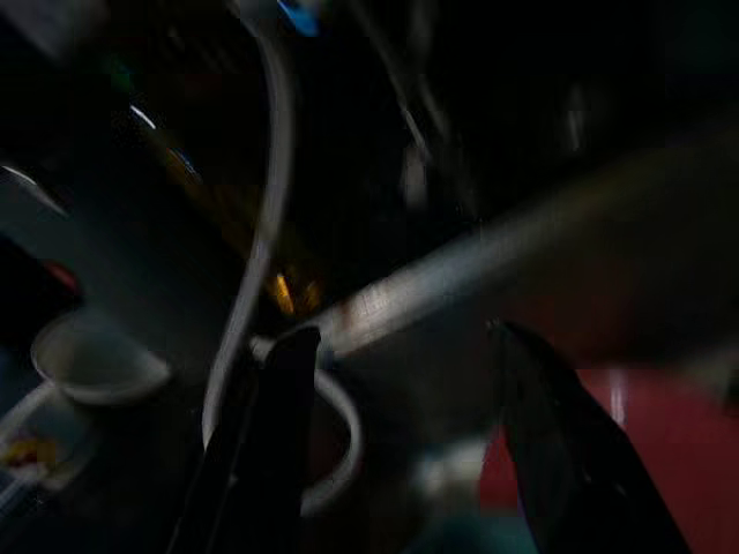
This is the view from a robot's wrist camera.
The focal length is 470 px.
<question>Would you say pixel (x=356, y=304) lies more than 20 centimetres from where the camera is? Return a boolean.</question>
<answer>true</answer>
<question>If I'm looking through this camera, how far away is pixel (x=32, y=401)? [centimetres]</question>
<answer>Roughly 44.4 centimetres.</answer>
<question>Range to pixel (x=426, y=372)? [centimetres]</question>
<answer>It's 44.3 centimetres away.</answer>
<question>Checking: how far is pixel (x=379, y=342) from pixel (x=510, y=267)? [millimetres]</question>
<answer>Close to 136 millimetres.</answer>
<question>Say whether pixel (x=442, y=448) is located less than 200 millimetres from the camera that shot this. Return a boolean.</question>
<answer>false</answer>
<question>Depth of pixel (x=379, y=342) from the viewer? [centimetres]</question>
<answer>Approximately 42.8 centimetres.</answer>
